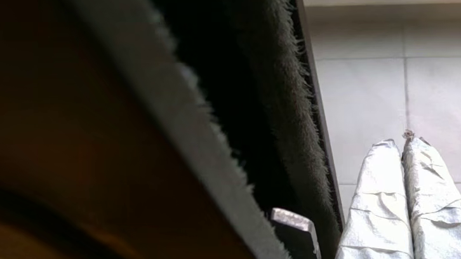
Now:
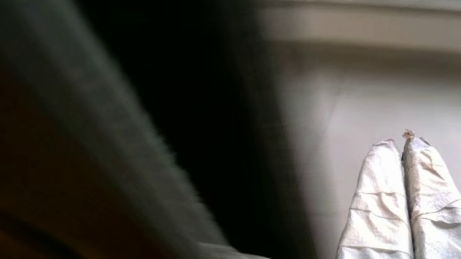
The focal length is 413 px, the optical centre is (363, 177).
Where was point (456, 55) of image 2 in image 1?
[376, 7]
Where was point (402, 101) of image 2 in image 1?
[328, 61]
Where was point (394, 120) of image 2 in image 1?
[321, 81]
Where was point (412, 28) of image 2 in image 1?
out of view
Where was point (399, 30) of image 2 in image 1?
out of view
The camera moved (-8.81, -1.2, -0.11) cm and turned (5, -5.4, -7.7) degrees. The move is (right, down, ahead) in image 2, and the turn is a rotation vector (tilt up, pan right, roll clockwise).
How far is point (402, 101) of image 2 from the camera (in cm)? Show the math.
Match in image 1: (328, 61)
Lens distortion: small
Without the rotation = (328, 61) rotated by (-5, 5.4, 7.7) degrees = (380, 98)
Parallax in x = 380 - 402 = -22 px
Pixels from centre = 380 - 363 = 17 px
Depth = (focal length * move right - pixels from centre * move ahead) / parallax = (413 * (-8.81) - 17 * (-0.11)) / (-22) = (-3638.53 - (-1.87)) / (-22) = -3636.66 / (-22) = 165.3 cm
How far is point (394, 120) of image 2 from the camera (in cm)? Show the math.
Match in image 1: (321, 81)
Lens distortion: small
Without the rotation = (321, 81) rotated by (-5, 5.4, 7.7) degrees = (371, 116)
Parallax in x = 371 - 394 = -23 px
Pixels from centre = 371 - 363 = 8 px
Depth = (focal length * move right - pixels from centre * move ahead) / parallax = (413 * (-8.81) - 8 * (-0.11)) / (-23) = (-3638.53 - (-0.88)) / (-23) = -3637.65 / (-23) = 158.2 cm
